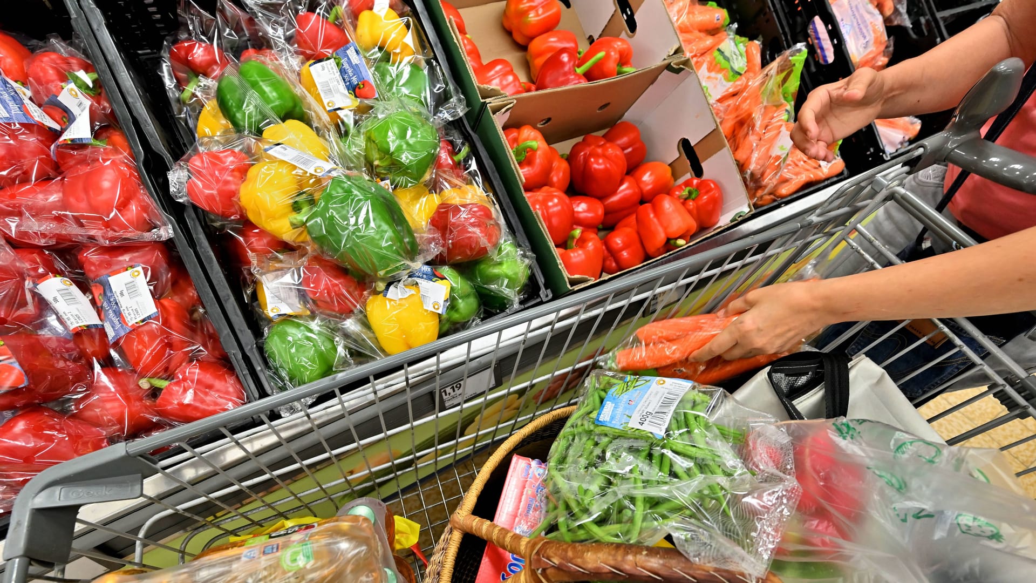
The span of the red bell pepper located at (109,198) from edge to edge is 7.1 cm.
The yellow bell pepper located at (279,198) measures 8.6 cm across.
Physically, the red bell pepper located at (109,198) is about 10.4 cm in length.
